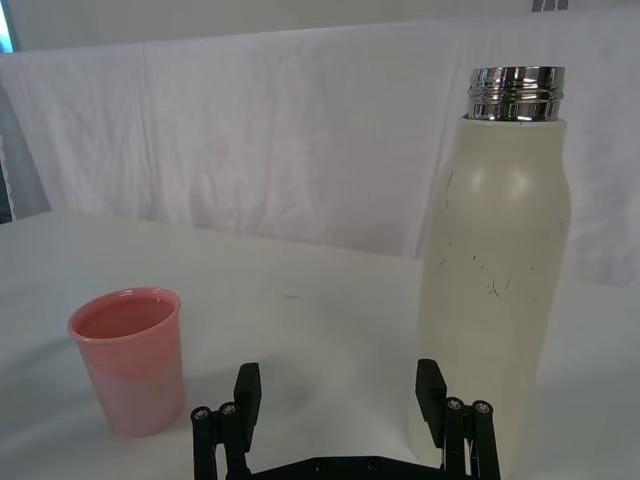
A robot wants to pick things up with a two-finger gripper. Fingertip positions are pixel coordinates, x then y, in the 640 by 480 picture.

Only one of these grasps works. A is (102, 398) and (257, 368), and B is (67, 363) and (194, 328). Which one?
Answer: B

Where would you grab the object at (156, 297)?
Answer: [[58, 371], [201, 329]]

